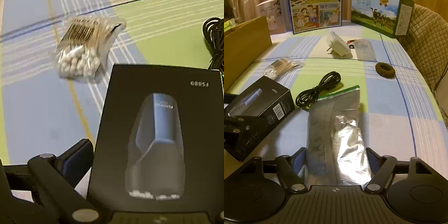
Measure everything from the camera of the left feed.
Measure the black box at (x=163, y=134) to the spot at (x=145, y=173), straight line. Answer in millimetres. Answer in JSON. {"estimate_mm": 24}
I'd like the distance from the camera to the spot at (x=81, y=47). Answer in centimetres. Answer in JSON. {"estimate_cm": 22.9}
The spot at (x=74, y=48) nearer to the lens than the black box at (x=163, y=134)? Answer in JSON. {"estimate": false}
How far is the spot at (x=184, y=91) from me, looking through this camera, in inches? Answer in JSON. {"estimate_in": 6.1}
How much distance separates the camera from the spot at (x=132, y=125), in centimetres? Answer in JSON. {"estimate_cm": 14.8}
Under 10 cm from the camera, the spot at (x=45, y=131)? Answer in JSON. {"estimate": false}
